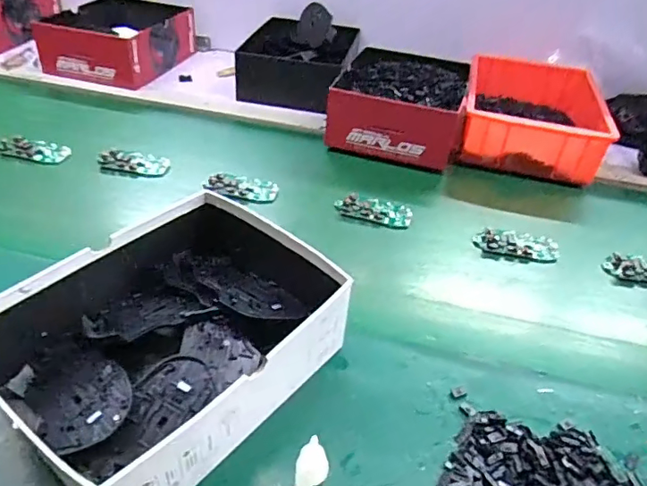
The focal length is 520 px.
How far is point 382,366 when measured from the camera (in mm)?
482

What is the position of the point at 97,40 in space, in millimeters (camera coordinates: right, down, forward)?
(-381, -342, 884)

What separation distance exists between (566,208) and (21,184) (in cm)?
75.7

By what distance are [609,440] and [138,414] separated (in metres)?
0.382

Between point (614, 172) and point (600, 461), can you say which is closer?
point (600, 461)

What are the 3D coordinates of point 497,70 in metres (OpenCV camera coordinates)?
(0.320, -0.318, 0.964)

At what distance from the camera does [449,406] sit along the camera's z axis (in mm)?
451

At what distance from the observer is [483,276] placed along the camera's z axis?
2.078 feet

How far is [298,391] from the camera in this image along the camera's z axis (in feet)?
1.471

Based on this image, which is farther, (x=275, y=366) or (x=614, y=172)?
(x=614, y=172)

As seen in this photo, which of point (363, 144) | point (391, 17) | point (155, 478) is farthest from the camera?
point (391, 17)

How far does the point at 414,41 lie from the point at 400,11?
83 mm

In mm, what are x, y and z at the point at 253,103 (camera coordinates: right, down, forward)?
(-121, -241, 903)

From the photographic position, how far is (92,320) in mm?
457

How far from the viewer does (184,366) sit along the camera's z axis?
1.373 ft

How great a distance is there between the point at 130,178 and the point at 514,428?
56.5cm

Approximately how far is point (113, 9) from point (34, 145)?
40.7 cm

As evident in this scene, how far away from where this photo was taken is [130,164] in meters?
0.718

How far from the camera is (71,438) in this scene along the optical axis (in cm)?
38.3

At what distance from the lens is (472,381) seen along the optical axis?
0.472 meters

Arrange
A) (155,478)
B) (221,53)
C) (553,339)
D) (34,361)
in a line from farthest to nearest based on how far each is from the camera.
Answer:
(221,53) > (553,339) > (34,361) > (155,478)

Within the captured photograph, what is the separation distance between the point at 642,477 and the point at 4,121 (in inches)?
35.28

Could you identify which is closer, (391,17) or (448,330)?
(448,330)
